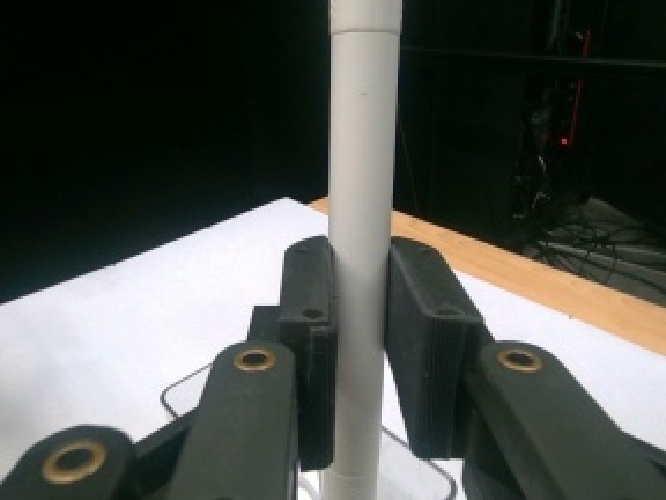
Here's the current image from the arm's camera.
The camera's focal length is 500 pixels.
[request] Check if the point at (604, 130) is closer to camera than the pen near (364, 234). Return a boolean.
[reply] False
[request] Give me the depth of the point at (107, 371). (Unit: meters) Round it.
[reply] It's 0.40 m away.
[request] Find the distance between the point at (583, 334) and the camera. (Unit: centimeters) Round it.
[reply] Maybe 42 cm.
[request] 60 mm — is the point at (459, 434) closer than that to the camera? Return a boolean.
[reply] False
